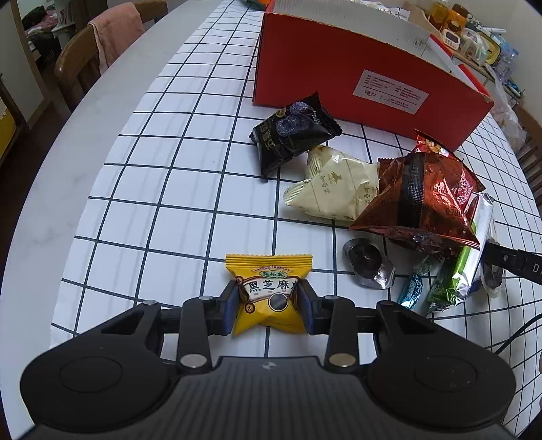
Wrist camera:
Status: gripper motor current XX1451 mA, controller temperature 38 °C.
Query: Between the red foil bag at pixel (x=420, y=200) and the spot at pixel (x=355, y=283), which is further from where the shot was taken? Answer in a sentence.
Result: Comparing the spot at pixel (x=355, y=283) with the red foil bag at pixel (x=420, y=200), the object at greater depth is the spot at pixel (x=355, y=283).
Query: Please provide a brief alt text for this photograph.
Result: A black gripper and assorted packets on a table with a checked covering.
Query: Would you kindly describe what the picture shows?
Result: The picture shows a dark gripper over a table with a white, dark-lined covering, on which several colourful packets lie near a red box.
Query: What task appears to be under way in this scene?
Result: The gripper appears to be picking up a packet from the table.
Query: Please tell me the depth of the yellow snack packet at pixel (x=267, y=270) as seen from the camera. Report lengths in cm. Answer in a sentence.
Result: The yellow snack packet at pixel (x=267, y=270) sits 15.3 cm from the camera.
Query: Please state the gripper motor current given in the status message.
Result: XX1451 mA
